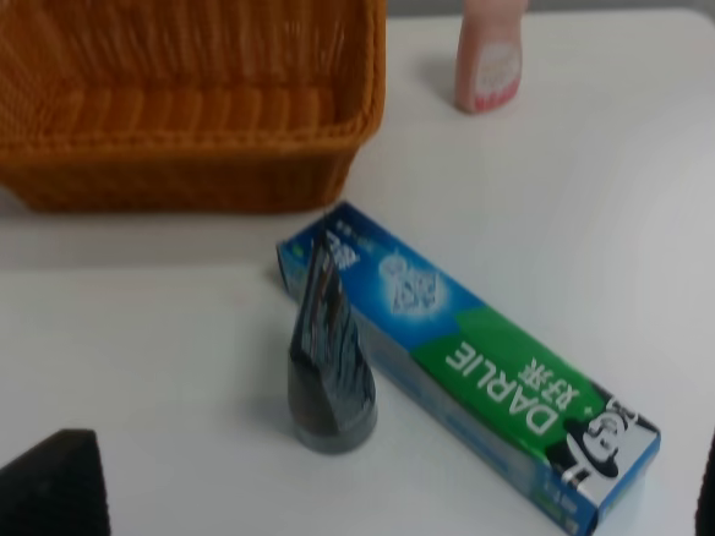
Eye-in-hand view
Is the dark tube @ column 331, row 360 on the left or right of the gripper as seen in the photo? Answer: left
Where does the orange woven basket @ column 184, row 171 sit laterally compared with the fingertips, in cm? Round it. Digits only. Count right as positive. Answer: -12
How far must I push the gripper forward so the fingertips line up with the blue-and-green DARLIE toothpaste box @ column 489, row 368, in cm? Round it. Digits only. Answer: 25
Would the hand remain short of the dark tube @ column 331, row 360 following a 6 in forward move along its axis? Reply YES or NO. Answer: YES
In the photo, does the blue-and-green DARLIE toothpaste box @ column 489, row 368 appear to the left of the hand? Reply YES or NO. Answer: NO
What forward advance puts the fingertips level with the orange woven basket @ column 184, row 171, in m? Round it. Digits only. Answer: 0.37
